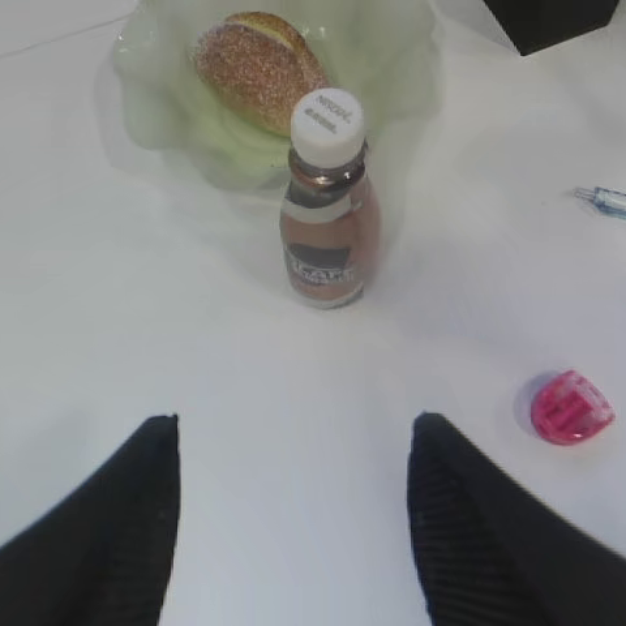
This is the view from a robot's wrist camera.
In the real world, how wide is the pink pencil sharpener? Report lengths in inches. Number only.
1.7
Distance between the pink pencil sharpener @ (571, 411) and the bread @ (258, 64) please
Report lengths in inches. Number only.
11.1
